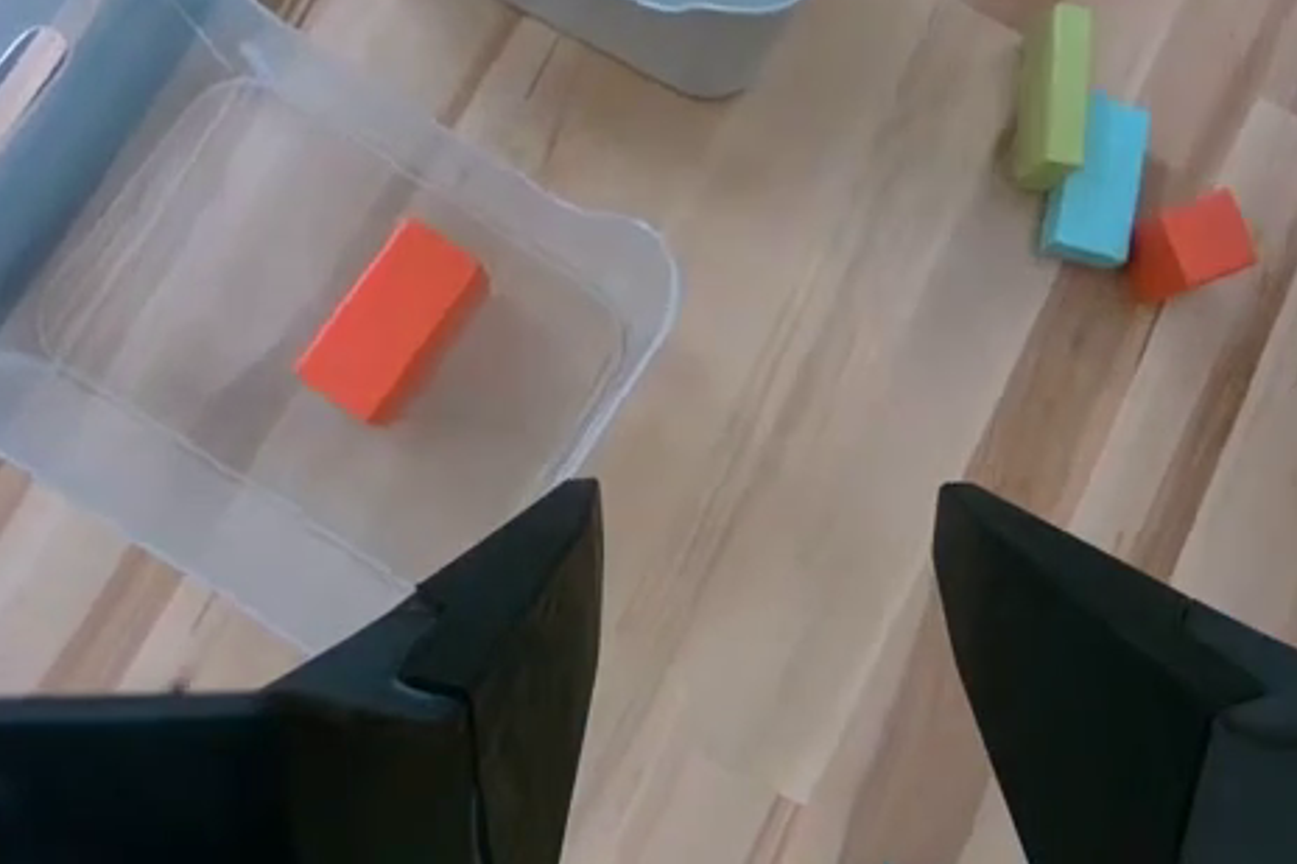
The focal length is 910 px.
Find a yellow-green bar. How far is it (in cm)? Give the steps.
Pixel: (1055, 46)
Opposite edges: (1046, 190), (1059, 3)
Span in pixels = √((1059 - 1046)² + (190 - 3)²) = 187 px
Real span ≈ 6.8 cm
Depth = focal length · real span / span in pixels = 910 · 6.8 / 187 = 33.1 cm
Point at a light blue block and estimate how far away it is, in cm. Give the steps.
Pixel: (1085, 236)
Opposite edges: (1081, 261), (1113, 101)
Span in pixels = √((1113 - 1081)² + (261 - 101)²) = 163 px
Real span ≈ 6.3 cm
Depth = focal length · real span / span in pixels = 910 · 6.3 / 163 = 35.2 cm
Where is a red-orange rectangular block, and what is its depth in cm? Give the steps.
Pixel: (364, 364)
Opposite edges: (336, 405), (453, 244)
Span in pixels = √((453 - 336)² + (405 - 244)²) = 199 px
Real span ≈ 6.1 cm
Depth = focal length · real span / span in pixels = 910 · 6.1 / 199 = 27.9 cm
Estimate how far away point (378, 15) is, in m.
0.328
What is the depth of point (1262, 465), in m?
0.347
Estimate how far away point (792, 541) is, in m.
0.322
